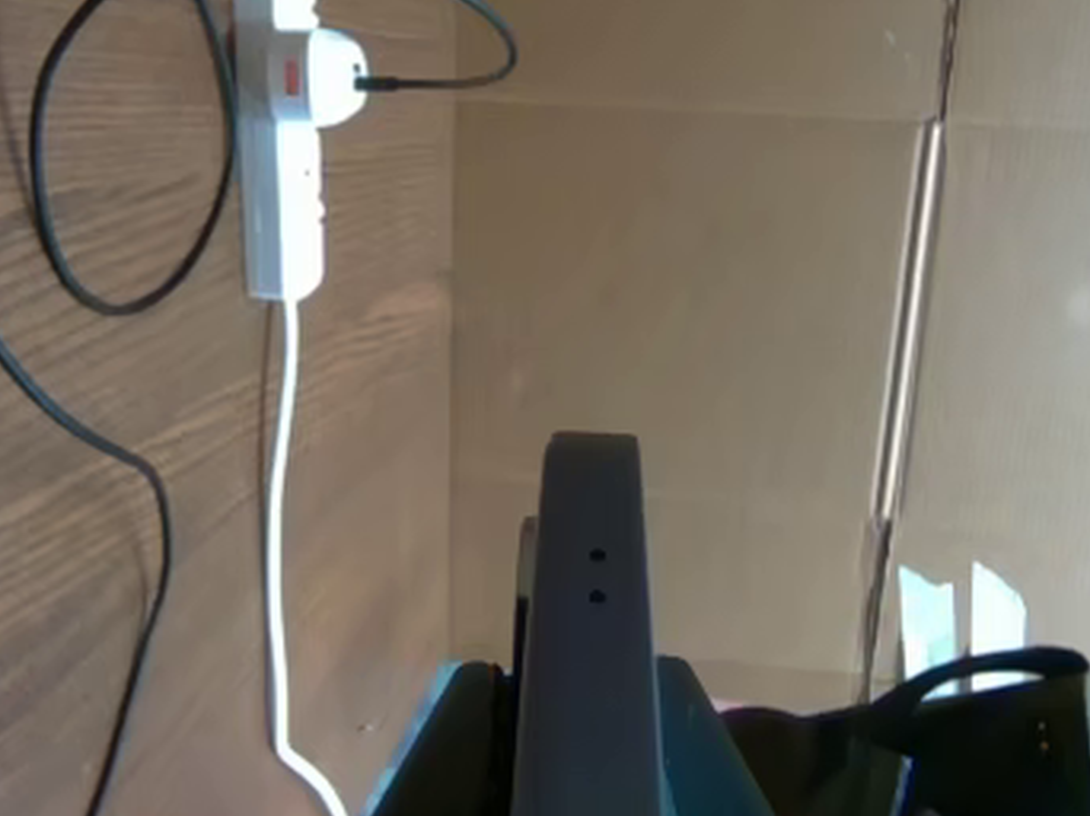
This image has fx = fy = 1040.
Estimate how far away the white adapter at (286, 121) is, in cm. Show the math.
Physical span ≈ 5.8 cm
Edge pixels: (239, 123), (344, 120)
Apparent span = √((344 - 239)² + (123 - 120)²) = 105 px
Distance from the camera = focal length × physical span / apparent span = 1040 × 5.8 / 105 = 57.4 cm
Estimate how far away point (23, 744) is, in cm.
42.7
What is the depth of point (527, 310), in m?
1.020
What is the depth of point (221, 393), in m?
0.576
